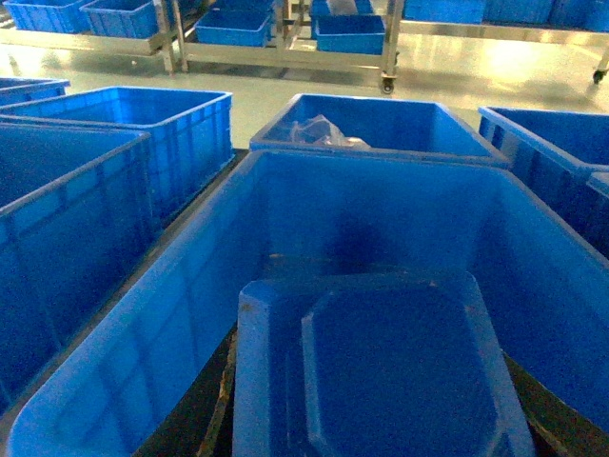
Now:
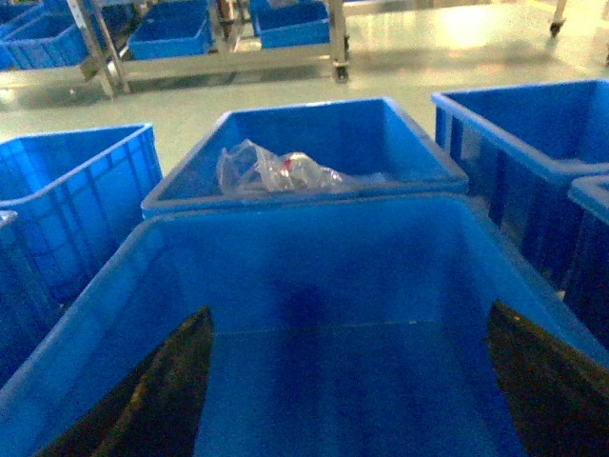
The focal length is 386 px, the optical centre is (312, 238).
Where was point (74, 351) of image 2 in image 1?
[229, 211]
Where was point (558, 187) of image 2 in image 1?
[579, 178]
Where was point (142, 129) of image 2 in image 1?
[224, 95]
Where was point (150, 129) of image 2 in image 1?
[229, 98]
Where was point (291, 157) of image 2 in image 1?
[349, 140]
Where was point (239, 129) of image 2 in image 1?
[307, 110]
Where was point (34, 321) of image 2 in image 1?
[145, 222]
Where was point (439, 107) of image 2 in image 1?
[484, 117]
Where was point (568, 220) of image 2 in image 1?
[584, 205]
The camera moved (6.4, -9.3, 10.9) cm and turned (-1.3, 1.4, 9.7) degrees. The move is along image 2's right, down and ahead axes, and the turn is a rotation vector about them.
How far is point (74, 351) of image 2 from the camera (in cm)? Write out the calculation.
In image 1: (229, 211)
Lens distortion: small
Without the rotation = (229, 211) rotated by (1.3, -1.4, -9.7) degrees = (215, 217)
Disparity in x = 215 − 74 = 141 px
Pixels from centre = 215 − 312 = -97 px
Depth = (focal length × move right − pixels from centre × move ahead) / disparity = (386 × 6.4 − (-97) × 10.9) / 141 = (2470.4 − (-1057.3)) / 141 = 3527.7 / 141 = 25.0 cm
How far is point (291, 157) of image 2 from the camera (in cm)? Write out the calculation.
In image 1: (349, 140)
Lens distortion: small
Without the rotation = (349, 140) rotated by (1.3, -1.4, -9.7) degrees = (322, 127)
Disparity in x = 322 − 291 = 31 px
Pixels from centre = 322 − 312 = 10 px
Depth = (focal length × move right − pixels from centre × move ahead) / disparity = (386 × 6.4 − 10 × 10.9) / 31 = (2470.4 − 109) / 31 = 2361.4 / 31 = 76.2 cm
